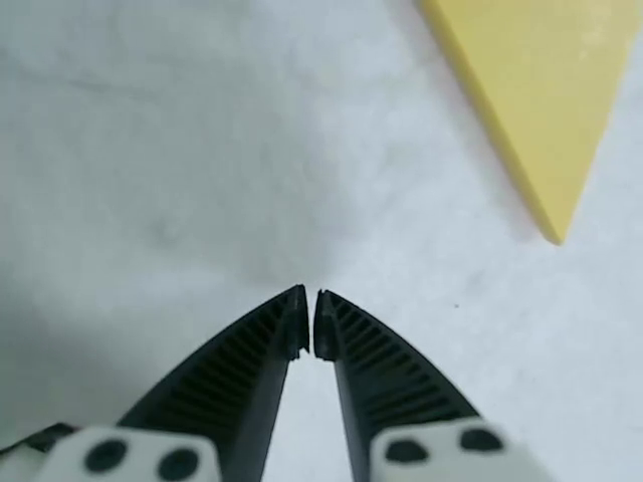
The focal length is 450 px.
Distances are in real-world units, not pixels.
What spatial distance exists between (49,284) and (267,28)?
0.310ft

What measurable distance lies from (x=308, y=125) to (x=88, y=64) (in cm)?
5.6

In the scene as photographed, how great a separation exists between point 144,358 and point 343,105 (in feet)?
0.318

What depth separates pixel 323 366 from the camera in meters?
0.145

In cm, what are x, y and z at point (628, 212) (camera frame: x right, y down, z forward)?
(8.8, -0.9, 13.5)

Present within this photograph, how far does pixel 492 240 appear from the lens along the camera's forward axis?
0.135m

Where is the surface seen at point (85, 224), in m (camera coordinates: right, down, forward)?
(-0.069, -0.005, 0.126)

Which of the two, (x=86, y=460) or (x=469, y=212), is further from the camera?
(x=469, y=212)

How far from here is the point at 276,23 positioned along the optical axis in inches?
4.41

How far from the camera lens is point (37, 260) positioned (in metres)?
0.129

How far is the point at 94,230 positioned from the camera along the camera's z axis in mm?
127

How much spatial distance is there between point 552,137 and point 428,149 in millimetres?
31

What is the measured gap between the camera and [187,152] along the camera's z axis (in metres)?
0.121

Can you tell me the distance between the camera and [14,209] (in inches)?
4.89

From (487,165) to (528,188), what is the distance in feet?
0.041

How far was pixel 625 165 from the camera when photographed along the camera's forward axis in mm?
130

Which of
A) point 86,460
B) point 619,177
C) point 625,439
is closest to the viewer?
point 86,460

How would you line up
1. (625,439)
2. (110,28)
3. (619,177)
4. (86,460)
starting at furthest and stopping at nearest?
(625,439) → (619,177) → (110,28) → (86,460)

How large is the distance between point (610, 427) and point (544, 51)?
13.3 cm

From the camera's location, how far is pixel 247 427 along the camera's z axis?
85 millimetres

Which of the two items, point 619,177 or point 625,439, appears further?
point 625,439

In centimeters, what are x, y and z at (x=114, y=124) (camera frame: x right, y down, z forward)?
(-5.7, -3.1, 11.8)
